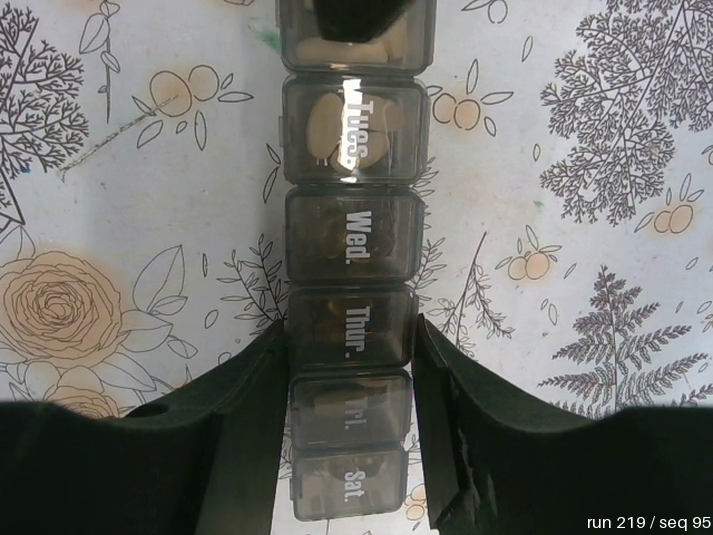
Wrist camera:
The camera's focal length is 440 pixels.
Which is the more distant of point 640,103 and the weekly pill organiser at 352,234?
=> point 640,103
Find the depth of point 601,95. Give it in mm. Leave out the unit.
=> 147
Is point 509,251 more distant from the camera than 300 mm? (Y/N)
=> N
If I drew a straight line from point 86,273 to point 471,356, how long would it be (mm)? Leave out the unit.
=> 137
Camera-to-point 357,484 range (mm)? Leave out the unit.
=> 148
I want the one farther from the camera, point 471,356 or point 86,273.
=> point 471,356
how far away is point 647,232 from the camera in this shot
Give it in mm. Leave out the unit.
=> 164
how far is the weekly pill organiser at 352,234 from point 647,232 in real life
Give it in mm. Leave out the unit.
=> 119
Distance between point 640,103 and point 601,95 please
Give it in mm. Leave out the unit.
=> 16
